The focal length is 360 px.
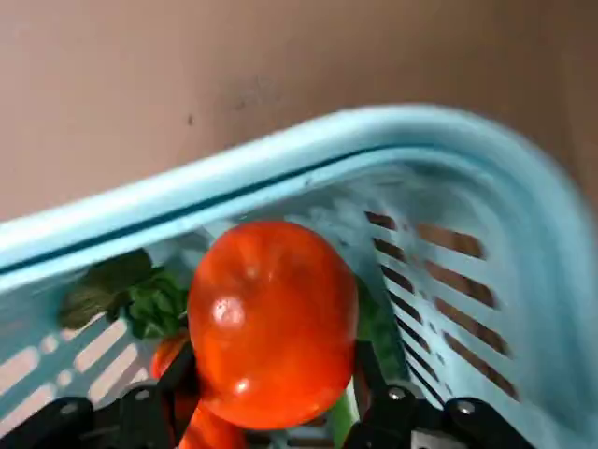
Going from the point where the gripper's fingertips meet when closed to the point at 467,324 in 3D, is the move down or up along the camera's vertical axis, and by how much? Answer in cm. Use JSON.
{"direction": "up", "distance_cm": 1.8}

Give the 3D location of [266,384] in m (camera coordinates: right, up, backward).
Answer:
(-0.012, -0.057, -0.129)

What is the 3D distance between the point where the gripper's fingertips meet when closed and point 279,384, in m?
0.026

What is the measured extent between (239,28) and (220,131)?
6.1 cm

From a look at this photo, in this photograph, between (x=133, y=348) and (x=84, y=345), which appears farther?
(x=133, y=348)

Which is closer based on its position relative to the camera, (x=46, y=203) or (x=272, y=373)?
(x=272, y=373)

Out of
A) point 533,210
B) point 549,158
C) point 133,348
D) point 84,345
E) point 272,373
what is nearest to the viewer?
point 533,210

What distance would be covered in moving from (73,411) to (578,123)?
30.8 centimetres

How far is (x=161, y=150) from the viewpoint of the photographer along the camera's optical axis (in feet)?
0.717

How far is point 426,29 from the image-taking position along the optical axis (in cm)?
22.2

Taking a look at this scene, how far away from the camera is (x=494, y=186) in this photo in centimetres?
8.4

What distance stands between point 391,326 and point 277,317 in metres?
0.121

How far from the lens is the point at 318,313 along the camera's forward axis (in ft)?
0.430

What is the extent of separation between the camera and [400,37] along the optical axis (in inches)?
8.71

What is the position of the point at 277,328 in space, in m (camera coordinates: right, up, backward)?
(-0.008, -0.036, -0.127)

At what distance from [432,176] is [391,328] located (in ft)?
0.510

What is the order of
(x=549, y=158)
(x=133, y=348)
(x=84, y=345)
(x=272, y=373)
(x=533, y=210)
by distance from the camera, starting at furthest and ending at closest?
1. (x=549, y=158)
2. (x=133, y=348)
3. (x=84, y=345)
4. (x=272, y=373)
5. (x=533, y=210)

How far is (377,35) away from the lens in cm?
22.0

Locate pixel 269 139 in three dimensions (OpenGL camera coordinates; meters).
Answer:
(-0.006, 0.018, -0.075)

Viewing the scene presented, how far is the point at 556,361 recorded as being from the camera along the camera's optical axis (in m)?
0.096

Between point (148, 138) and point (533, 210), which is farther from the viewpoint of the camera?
point (148, 138)

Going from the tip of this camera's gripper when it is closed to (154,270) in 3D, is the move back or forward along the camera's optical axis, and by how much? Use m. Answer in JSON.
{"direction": "forward", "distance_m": 0.045}

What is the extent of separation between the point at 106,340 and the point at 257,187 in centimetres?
16.4

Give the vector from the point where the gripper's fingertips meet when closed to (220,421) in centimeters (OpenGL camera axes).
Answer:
(-3.7, -5.7, -4.9)

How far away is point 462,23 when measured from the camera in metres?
0.223

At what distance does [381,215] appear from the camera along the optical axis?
186mm

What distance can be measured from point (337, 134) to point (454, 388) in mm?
148
